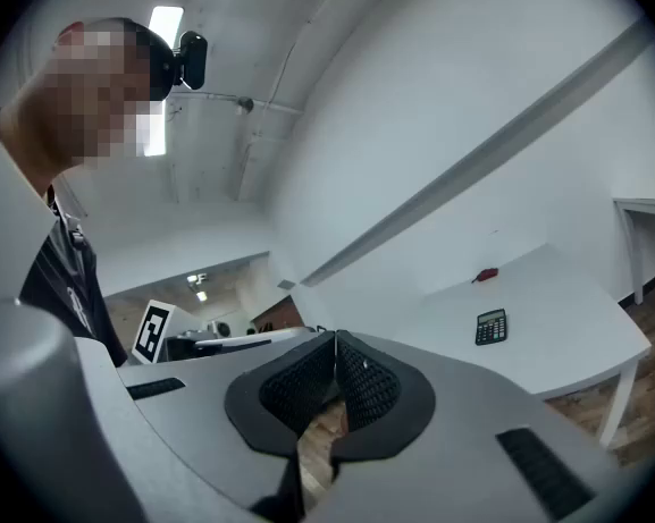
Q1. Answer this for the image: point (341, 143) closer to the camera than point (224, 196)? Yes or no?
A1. yes

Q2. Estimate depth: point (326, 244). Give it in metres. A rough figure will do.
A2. 1.7 m

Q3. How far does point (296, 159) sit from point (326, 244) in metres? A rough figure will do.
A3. 1.0 m

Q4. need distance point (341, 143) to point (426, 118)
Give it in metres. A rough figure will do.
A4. 0.7 m

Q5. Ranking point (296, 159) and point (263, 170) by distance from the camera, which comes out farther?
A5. point (263, 170)

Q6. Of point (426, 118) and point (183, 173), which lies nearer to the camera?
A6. point (426, 118)

